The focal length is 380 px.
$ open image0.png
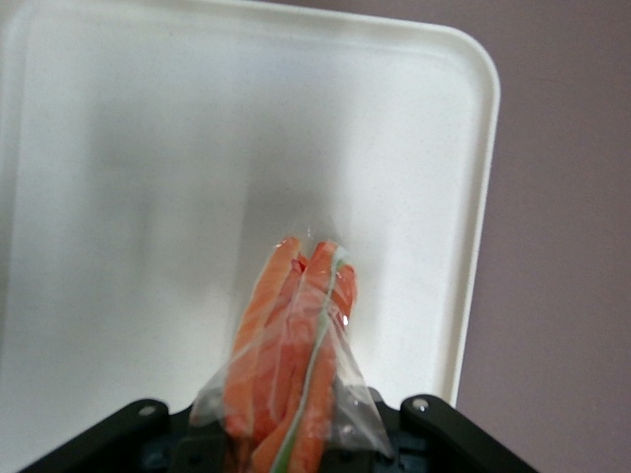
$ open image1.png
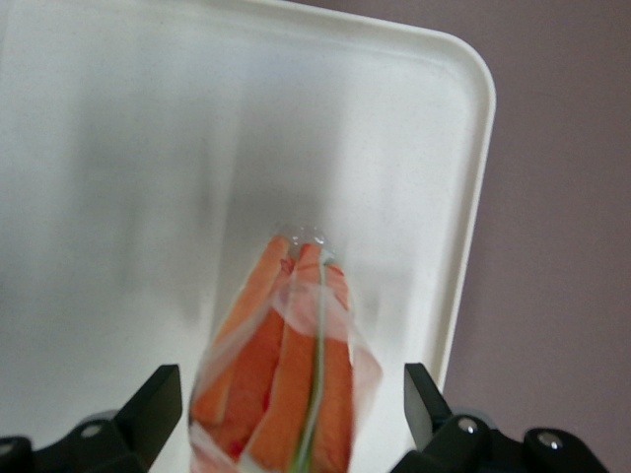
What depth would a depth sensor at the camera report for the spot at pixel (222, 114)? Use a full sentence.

The spot at pixel (222, 114) appears at a camera distance of 7.7 in.

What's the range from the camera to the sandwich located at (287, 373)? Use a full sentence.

The sandwich located at (287, 373) sits 4.7 in from the camera.

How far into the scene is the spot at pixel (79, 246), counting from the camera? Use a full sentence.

In this image, the depth of the spot at pixel (79, 246) is roughly 7.7 in.

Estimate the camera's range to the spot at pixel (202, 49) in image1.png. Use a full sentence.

Along the camera's viewing axis, the spot at pixel (202, 49) in image1.png is 7.6 in out.

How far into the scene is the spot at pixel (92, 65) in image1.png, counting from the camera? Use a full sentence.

Seen from the camera, the spot at pixel (92, 65) in image1.png lies at a depth of 7.5 in.

